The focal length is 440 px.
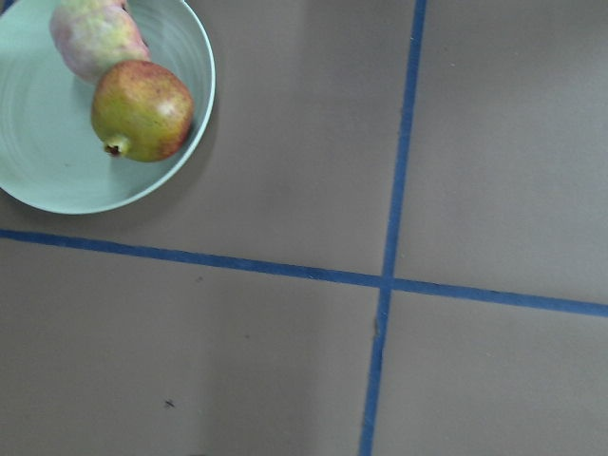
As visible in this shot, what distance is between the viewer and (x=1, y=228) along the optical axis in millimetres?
412

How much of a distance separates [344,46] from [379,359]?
0.918ft

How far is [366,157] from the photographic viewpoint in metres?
0.39

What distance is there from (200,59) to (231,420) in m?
0.32

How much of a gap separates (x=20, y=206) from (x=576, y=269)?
1.628 feet

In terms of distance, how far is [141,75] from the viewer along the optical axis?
1.123 ft

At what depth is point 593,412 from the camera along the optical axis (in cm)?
34.1

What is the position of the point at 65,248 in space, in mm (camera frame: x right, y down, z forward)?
(-220, 20, 402)

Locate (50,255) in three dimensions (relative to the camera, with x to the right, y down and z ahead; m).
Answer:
(-0.234, 0.026, 0.403)

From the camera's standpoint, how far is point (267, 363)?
371 mm

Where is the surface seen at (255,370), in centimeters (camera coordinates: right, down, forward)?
(-4.2, 12.1, 37.1)

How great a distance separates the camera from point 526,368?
0.35 m

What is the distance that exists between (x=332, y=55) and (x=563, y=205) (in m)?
0.24

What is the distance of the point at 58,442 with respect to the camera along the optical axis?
1.240ft

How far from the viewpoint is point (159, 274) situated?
39.0 centimetres

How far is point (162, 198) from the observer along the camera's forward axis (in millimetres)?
399

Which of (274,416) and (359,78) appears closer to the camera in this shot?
(274,416)

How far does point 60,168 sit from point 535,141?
42.4cm

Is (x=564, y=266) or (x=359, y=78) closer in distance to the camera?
(x=564, y=266)

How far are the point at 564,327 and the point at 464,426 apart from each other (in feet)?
0.37

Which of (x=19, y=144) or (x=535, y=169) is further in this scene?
(x=19, y=144)
